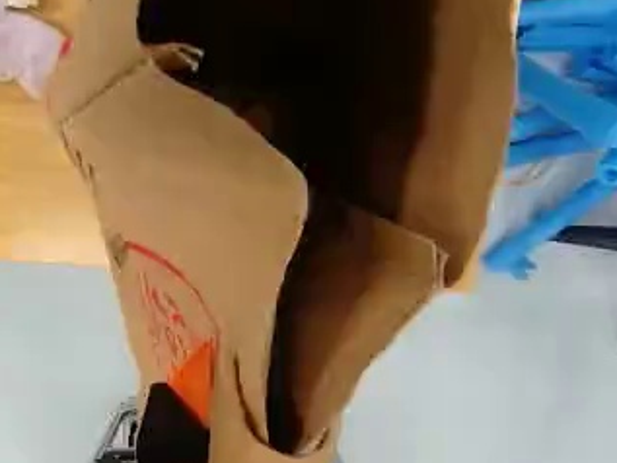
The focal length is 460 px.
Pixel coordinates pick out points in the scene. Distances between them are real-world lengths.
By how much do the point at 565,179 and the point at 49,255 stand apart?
1.383 metres

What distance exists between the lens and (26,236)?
53.6cm

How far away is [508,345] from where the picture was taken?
1459 mm

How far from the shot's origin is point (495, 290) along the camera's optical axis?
144.4 cm

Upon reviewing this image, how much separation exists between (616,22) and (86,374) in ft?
5.349

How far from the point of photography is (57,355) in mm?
1215

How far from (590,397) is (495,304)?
42.9 centimetres

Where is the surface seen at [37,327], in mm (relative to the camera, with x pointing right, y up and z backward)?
(-780, -274, -1202)

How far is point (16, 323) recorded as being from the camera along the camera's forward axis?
3.902 ft

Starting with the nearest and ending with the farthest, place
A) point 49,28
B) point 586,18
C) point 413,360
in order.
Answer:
point 49,28 < point 586,18 < point 413,360

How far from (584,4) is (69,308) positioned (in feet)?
4.820

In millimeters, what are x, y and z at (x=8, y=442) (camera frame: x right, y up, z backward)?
(-896, -633, -1189)

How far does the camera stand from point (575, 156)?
4.796ft

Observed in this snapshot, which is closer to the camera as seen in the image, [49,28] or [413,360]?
[49,28]

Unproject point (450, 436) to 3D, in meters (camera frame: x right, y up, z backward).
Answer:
(0.424, -0.625, -1.441)

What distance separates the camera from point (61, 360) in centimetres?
121.8

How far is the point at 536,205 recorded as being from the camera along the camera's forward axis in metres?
1.451

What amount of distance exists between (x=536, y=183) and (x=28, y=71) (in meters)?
1.333

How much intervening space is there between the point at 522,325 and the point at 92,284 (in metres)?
1.253

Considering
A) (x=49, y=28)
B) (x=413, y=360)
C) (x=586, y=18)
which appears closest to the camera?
(x=49, y=28)

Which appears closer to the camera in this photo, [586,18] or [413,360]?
[586,18]

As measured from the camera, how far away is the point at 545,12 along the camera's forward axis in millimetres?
1223
